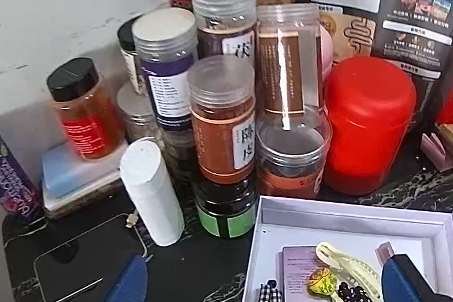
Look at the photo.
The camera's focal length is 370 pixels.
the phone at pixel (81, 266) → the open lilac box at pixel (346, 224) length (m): 0.32
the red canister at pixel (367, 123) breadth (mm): 84
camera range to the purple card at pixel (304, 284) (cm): 37
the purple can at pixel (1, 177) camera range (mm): 355
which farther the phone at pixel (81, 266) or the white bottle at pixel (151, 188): phone
